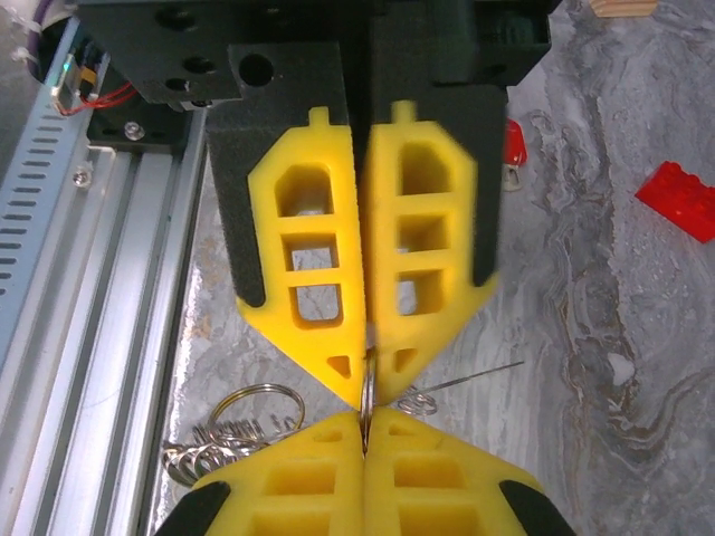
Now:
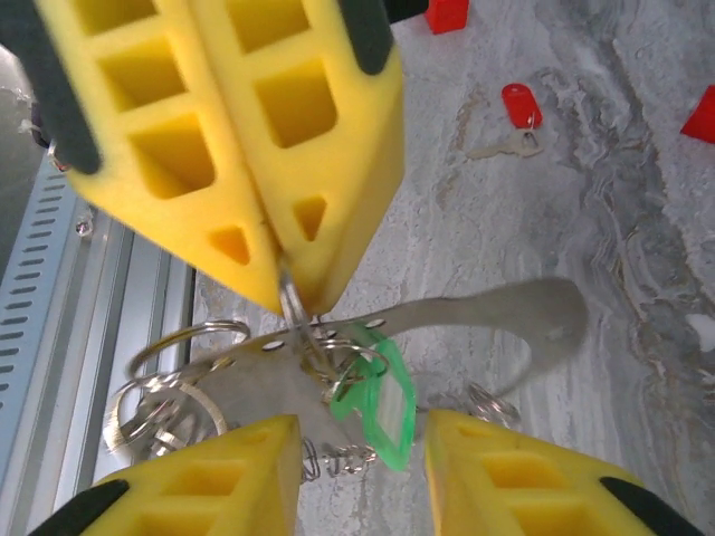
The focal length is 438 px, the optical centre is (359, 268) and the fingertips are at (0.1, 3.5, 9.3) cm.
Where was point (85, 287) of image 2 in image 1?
[79, 239]
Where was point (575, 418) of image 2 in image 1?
[508, 425]
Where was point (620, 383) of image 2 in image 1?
[547, 401]
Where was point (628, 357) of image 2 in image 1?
[557, 381]
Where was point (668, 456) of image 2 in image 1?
[572, 463]
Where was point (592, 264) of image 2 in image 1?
[544, 297]
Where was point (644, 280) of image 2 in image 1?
[581, 319]
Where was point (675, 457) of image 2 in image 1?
[577, 465]
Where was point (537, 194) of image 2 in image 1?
[510, 227]
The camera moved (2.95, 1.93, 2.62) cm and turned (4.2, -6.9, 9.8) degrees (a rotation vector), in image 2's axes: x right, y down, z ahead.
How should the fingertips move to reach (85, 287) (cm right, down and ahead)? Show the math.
In image 1: (79, 239)
Lens distortion: small
Corrected for the turn = (79, 239) rotated by (-4.2, 6.9, -9.8) degrees = (150, 313)
Disparity in x = 150 − 85 = 65 px
Pixels from centre = 150 − 359 = -209 px
Depth = (focal length × move right − pixels from centre × move ahead) / disparity = (438 × 2.95 − (-209) × 2.62) / 65 = (1292.1 − (-547.58)) / 65 = 1839.68 / 65 = 28.3 cm
Right of the camera ≈ -17.9 cm
Down from the camera ≈ 1.2 cm
From the fingertips = (right, down, depth) − fingertips = (-17.9, 1.2, 28.3) − (0.1, 3.5, 9.3) = (-18.0, -2.3, 19.0) cm
Between the fingers? no
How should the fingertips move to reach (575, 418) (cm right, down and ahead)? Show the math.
In image 1: (508, 425)
Lens distortion: small
Corrected for the turn = (508, 425) rotated by (-4.2, 6.9, -9.8) degrees = (605, 437)
Disparity in x = 605 − 575 = 30 px
Pixels from centre = 605 − 359 = 246 px
Depth = (focal length × move right − pixels from centre × move ahead) / disparity = (438 × 2.95 − 246 × 2.62) / 30 = (1292.1 − 644.52) / 30 = 647.58 / 30 = 21.6 cm
Right of the camera ≈ 10.9 cm
Down from the camera ≈ 7.4 cm
From the fingertips = (right, down, depth) − fingertips = (10.9, 7.4, 21.6) − (0.1, 3.5, 9.3) = (10.8, 3.9, 12.3) cm
Between the fingers? no
